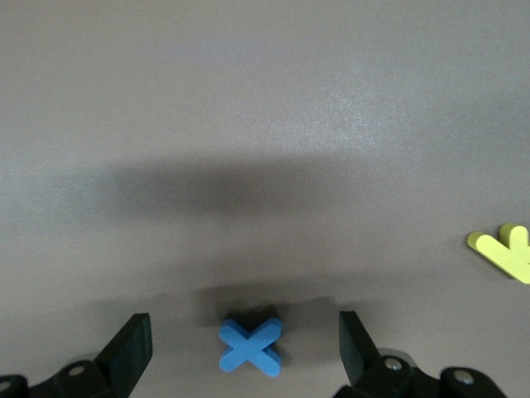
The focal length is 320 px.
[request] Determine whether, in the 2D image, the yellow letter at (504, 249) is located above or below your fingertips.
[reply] Above
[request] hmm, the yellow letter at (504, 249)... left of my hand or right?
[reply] Right
